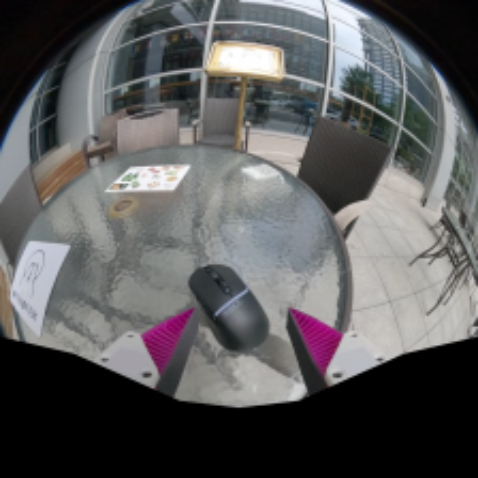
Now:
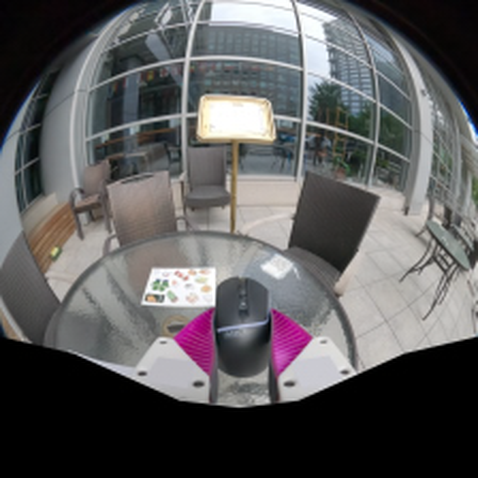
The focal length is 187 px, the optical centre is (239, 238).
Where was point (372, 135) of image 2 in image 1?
[397, 117]
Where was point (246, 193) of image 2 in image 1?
[261, 146]
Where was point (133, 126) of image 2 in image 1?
[153, 78]
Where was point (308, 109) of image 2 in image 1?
[333, 79]
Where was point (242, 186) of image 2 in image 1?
[257, 139]
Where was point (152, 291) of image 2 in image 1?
[120, 181]
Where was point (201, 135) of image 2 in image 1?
[208, 69]
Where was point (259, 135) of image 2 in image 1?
[267, 73]
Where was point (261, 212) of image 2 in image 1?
hidden
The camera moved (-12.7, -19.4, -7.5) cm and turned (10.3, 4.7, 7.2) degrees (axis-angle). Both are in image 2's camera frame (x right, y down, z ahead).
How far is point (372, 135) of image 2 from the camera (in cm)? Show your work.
Match in image 1: (397, 117)
Lens distortion: too large to triangulate
Estimated depth ≈ 256.2 cm
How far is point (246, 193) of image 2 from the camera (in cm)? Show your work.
Match in image 1: (261, 146)
Lens distortion: too large to triangulate
Estimated depth ≈ 284.5 cm
